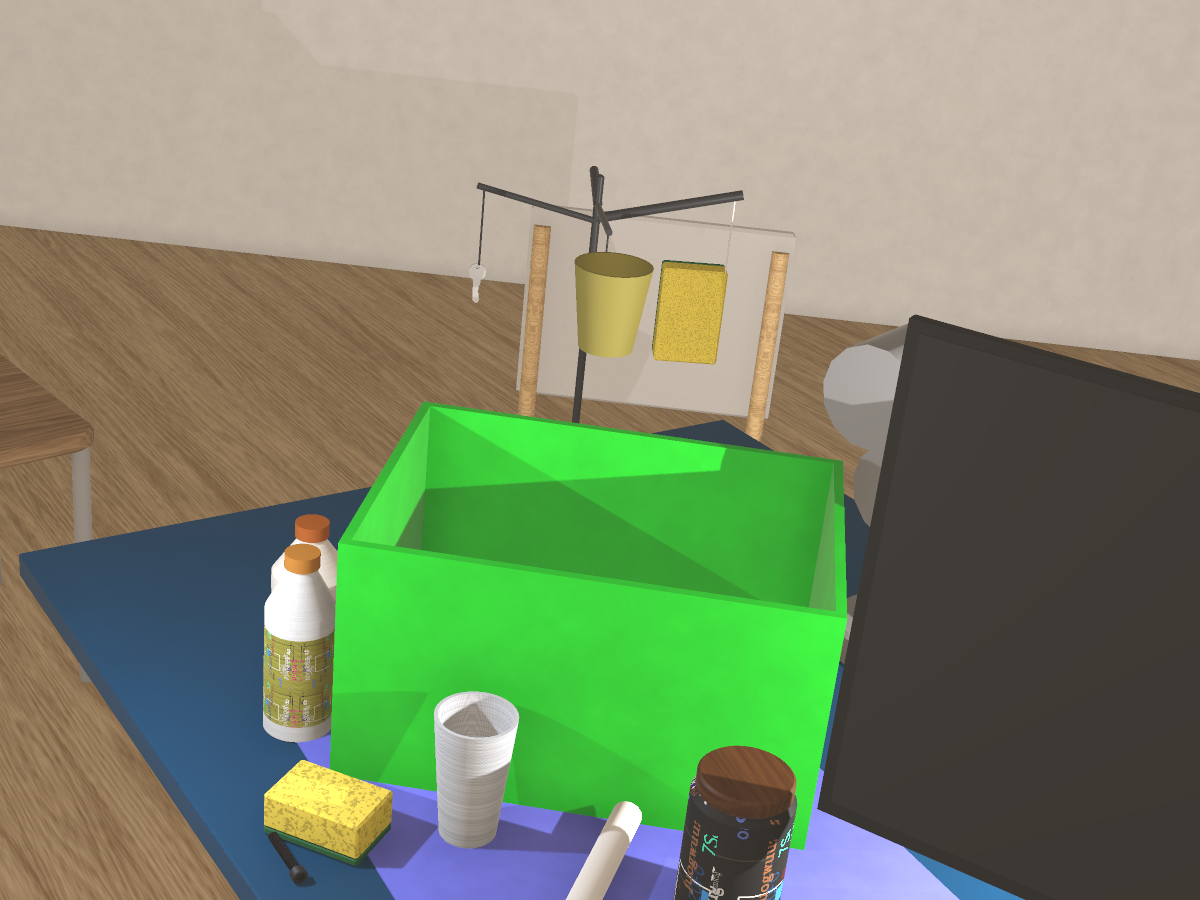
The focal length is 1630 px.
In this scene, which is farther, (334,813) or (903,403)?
(334,813)

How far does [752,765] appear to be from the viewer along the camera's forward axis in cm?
120.8

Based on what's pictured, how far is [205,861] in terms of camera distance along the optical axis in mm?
2364

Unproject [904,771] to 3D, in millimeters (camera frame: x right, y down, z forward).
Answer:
(210, 222, 1126)

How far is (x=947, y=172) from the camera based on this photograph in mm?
4650

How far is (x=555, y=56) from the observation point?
458.0 cm

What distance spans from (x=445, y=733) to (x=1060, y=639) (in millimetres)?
476

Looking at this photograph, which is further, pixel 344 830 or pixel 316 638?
pixel 316 638

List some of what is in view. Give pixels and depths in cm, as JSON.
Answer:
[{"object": "cup", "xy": [472, 764], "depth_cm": 125.6}, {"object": "bolt", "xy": [288, 859], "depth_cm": 125.3}]

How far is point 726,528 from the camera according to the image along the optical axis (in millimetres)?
1555

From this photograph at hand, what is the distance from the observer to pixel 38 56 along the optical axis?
4664 mm

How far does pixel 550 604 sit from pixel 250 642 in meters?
0.403

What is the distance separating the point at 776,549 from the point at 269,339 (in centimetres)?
290.8

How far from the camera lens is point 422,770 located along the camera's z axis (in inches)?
53.36

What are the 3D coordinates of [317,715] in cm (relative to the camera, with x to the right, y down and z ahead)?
(-24.3, 22.8, 140.3)

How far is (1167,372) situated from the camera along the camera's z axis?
4709mm

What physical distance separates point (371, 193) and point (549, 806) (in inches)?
142.89
